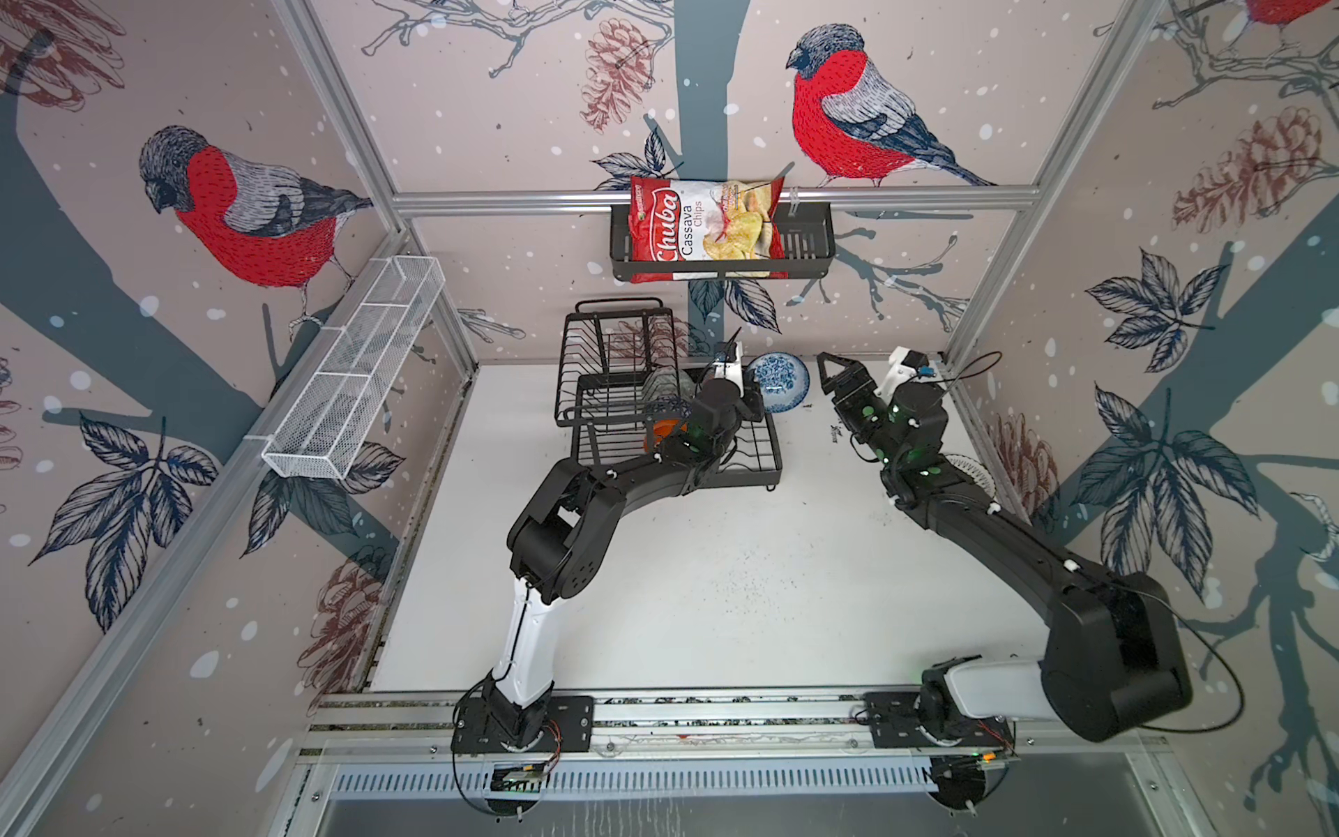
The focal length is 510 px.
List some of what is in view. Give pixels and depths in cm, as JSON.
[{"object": "red cassava chips bag", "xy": [669, 220], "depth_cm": 90.6}]
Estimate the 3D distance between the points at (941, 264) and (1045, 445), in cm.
43.0
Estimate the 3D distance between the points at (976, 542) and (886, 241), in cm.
71.6
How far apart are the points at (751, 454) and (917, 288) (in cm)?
54.9
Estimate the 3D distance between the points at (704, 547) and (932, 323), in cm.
78.7
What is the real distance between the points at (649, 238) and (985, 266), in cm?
73.8
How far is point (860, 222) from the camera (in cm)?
102.9
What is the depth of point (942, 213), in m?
1.012
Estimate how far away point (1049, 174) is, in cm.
91.8
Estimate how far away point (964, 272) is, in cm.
111.2
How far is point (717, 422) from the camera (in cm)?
73.7
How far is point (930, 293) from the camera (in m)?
1.164
